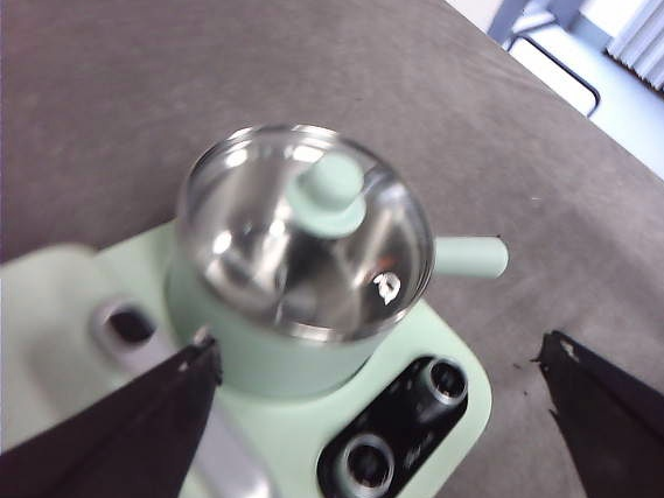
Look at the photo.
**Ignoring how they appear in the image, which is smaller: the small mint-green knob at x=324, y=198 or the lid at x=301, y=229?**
the small mint-green knob

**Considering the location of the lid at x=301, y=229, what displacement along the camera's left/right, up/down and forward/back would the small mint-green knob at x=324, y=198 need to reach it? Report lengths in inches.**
0.5 inches to the left, 0.7 inches down, 0.1 inches forward

